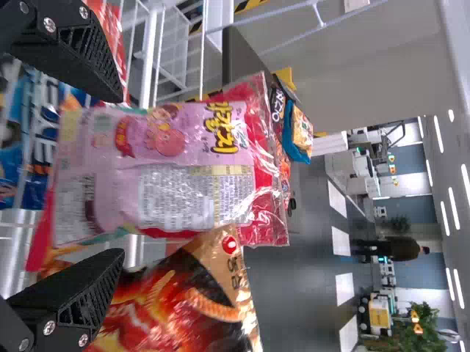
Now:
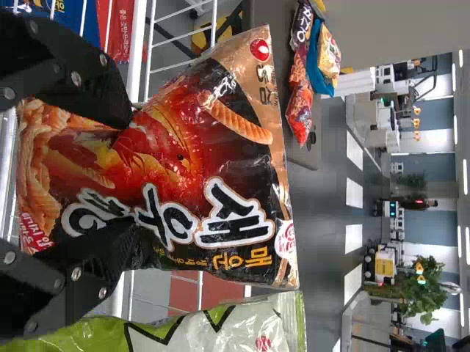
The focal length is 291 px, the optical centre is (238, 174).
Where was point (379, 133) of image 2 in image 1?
[358, 181]
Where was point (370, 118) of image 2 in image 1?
[348, 168]
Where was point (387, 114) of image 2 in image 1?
[364, 162]
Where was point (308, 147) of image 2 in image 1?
[289, 213]
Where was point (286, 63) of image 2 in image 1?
hidden
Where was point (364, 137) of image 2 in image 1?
[345, 185]
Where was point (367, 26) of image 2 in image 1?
[334, 100]
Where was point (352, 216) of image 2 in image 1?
[341, 265]
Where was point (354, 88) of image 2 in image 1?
[329, 148]
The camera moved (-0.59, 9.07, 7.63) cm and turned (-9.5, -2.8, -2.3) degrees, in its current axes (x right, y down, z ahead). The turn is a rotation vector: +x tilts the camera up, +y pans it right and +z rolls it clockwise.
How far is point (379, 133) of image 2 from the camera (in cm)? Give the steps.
In image 1: (358, 181)
Lens distortion: small
With the camera's turn undone = (358, 181) rotated by (9.5, 2.8, 2.3) degrees = (377, 137)
Parallax in y = 137 - 133 = 4 px, too small to triangulate
Estimated depth: about 681.7 cm
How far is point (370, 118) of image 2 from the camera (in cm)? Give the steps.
In image 1: (348, 168)
Lens distortion: small
With the camera's turn undone = (348, 168) rotated by (9.5, 2.8, 2.3) degrees = (368, 123)
Parallax in y = 123 - 118 = 5 px, too small to triangulate
Estimated depth: about 541.5 cm
